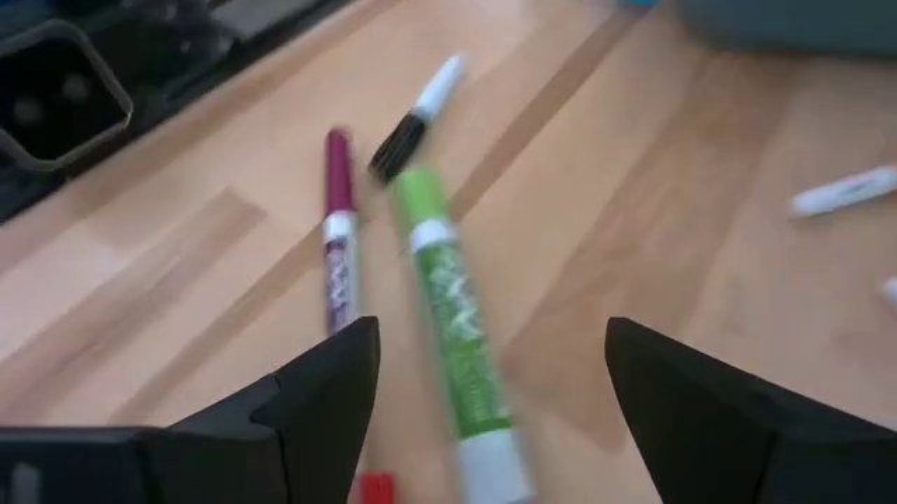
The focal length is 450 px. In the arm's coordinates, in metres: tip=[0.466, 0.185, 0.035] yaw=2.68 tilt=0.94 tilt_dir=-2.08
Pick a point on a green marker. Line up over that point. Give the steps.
Green marker: pixel (454, 333)
Spot straight below the gripper: (480, 368)
Offset right in the picture ≈ -0.007 m
Offset up in the picture ≈ 0.011 m
Picture right, in the arm's axes = (cos(yaw), sin(yaw)) = (cos(2.68), sin(2.68)) = (-0.895, 0.445)
Picture up, in the arm's axes = (-sin(yaw), cos(yaw)) = (-0.445, -0.895)
Move = offset right · picture right + offset up · picture up = -0.007 · (-0.895, 0.445) + 0.011 · (-0.445, -0.895) = (0.001, -0.013) m
Target = tip + move = (0.466, 0.185) + (0.001, -0.013) = (0.467, 0.172) m
Distance to move = √(0.001² + (-0.013)²) = 0.013 m
Already lined up (within 0.02 m)? 0.013 < 0.02, so yes
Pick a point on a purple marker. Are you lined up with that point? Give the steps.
Purple marker: pixel (337, 234)
Spot straight below the gripper: (480, 368)
Offset right in the picture ≈ -0.050 m
Offset up in the picture ≈ 0.055 m
Picture right, in the arm's axes = (cos(yaw), sin(yaw)) = (cos(2.68), sin(2.68)) = (-0.895, 0.445)
Picture up, in the arm's axes = (-sin(yaw), cos(yaw)) = (-0.445, -0.895)
Move = offset right · picture right + offset up · picture up = -0.050 · (-0.895, 0.445) + 0.055 · (-0.445, -0.895) = (0.020, -0.071) m
Target = tip + move = (0.466, 0.185) + (0.020, -0.071) = (0.486, 0.114) m
Distance to move = √(0.020² + (-0.071)²) = 0.074 m
Lined up (within 0.02 m)? 0.074 ≥ 0.02, so no
